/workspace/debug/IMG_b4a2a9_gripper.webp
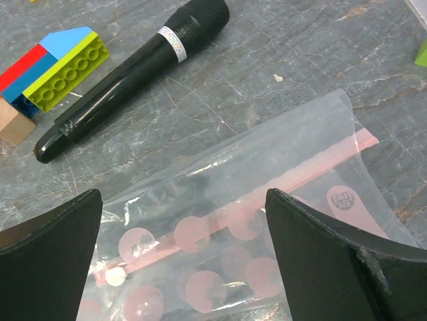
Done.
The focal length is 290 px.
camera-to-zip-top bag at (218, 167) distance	262 mm
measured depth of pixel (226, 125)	276 mm
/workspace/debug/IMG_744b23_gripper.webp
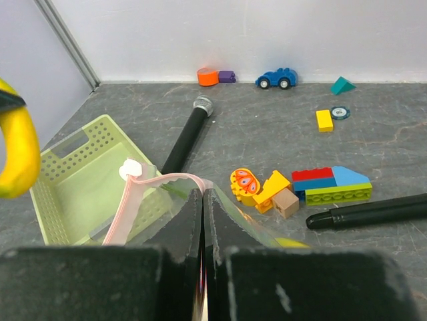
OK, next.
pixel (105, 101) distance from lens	854 mm
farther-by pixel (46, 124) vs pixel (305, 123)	262 mm
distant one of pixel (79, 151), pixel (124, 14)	Pixel (124, 14)
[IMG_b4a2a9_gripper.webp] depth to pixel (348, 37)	301 mm
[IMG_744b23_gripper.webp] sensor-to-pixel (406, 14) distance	538 mm
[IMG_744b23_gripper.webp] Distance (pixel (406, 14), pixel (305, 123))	263 mm
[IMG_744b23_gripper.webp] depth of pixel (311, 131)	575 mm
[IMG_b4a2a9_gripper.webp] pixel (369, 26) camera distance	304 mm
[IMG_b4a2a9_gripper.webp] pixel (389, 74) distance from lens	284 mm
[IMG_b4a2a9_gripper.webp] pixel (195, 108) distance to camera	284 mm
